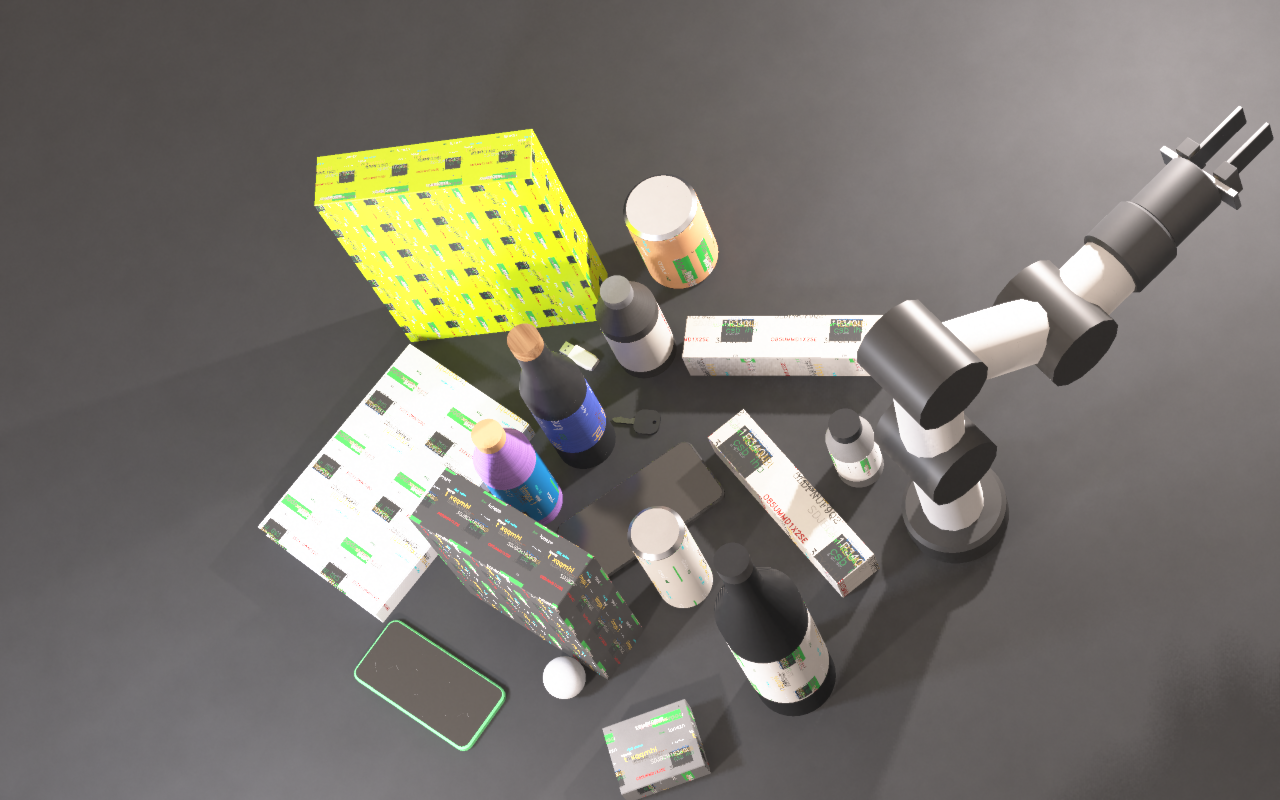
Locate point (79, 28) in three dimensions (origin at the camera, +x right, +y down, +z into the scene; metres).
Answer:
(-0.635, -0.421, 2.804)

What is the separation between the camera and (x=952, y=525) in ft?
7.41

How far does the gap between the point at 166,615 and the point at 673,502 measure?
52.3cm

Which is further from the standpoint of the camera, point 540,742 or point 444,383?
point 444,383

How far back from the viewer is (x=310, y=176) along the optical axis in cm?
264.4

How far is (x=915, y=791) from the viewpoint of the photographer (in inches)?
87.05

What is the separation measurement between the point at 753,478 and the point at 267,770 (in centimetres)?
54.2

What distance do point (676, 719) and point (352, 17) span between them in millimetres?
917

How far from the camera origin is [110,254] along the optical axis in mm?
2662

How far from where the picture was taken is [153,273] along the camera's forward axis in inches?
103.87

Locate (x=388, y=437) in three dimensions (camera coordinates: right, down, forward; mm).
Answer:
(-250, 37, 2460)

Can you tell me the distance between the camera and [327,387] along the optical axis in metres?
2.53

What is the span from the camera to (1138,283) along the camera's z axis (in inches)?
82.17

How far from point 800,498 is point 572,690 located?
0.28 metres

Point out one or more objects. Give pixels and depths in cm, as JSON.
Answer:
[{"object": "ball", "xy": [564, 677], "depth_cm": 229.3}, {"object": "book", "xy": [384, 481], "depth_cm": 244.0}]

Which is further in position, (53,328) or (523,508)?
(53,328)

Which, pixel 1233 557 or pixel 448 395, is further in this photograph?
pixel 448 395

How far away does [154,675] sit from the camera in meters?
2.44
